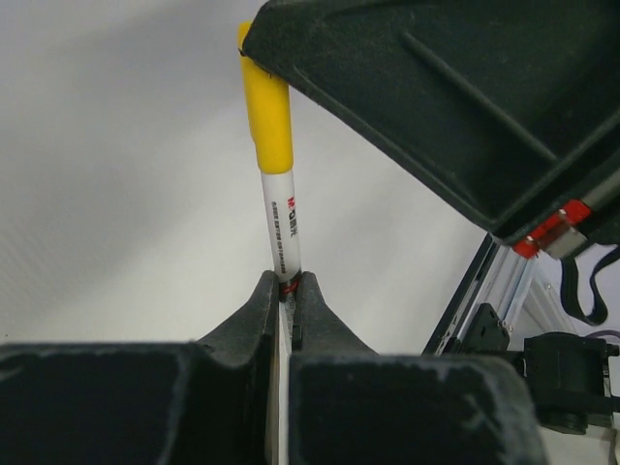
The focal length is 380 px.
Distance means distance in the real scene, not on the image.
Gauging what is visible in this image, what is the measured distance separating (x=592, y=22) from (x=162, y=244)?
26.7 centimetres

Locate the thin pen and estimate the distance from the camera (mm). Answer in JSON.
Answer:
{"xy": [283, 217], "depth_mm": 123}

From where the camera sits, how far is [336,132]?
16.51 inches

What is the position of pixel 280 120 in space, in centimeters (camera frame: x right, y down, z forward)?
(-0.8, -3.1, 10.3)

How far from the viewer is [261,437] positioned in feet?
0.218

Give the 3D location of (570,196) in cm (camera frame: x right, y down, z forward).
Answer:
(6.5, -1.0, 9.3)

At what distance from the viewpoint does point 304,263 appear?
355 millimetres

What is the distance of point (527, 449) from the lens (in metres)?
0.030

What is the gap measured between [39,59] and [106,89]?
0.043m

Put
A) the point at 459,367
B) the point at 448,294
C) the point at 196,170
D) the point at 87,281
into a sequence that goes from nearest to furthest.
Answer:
the point at 459,367 < the point at 87,281 < the point at 196,170 < the point at 448,294

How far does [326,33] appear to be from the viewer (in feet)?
0.277

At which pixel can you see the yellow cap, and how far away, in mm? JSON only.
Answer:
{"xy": [268, 116], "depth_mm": 101}

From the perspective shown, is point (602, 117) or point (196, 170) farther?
point (196, 170)

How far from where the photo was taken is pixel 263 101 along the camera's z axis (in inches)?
3.89

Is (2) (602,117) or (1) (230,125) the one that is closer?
(2) (602,117)

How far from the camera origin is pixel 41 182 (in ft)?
0.795

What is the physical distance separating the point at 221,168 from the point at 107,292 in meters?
0.134

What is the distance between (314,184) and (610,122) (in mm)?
307

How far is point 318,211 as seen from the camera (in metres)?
0.378
